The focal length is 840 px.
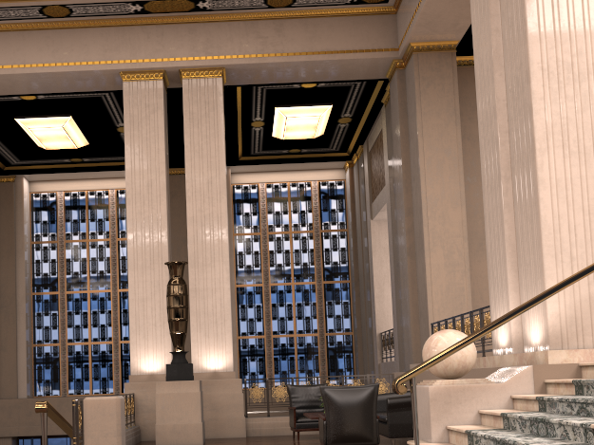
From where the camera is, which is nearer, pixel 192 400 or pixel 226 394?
pixel 192 400

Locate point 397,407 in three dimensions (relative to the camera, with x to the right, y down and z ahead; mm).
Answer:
(1231, 2263, 10187)

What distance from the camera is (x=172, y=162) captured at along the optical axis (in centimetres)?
2069

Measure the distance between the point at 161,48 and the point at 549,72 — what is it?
8.11 m

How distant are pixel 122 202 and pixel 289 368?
6.12 metres

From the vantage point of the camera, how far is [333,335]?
21.4 meters

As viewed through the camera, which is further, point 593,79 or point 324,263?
point 324,263

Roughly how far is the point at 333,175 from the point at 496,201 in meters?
13.0

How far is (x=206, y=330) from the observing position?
1395 centimetres

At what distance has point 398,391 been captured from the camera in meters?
6.91

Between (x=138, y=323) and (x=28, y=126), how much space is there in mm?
5748

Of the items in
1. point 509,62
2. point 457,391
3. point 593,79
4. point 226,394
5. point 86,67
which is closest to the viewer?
point 457,391

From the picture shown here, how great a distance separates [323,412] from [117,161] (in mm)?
11231

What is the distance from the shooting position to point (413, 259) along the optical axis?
47.2 feet

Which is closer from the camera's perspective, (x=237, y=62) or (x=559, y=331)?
(x=559, y=331)

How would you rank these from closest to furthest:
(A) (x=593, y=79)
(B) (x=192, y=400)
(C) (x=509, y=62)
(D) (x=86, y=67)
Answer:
1. (A) (x=593, y=79)
2. (C) (x=509, y=62)
3. (B) (x=192, y=400)
4. (D) (x=86, y=67)

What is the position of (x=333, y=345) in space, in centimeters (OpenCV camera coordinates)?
(92, 316, 2134)

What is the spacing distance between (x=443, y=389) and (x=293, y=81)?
9.18 metres

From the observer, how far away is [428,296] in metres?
13.6

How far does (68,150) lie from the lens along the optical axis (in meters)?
19.7

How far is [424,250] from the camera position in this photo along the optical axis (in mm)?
13740

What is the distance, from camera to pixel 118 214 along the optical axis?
21.6 metres

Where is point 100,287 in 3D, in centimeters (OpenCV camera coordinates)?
(-508, 166, 2126)
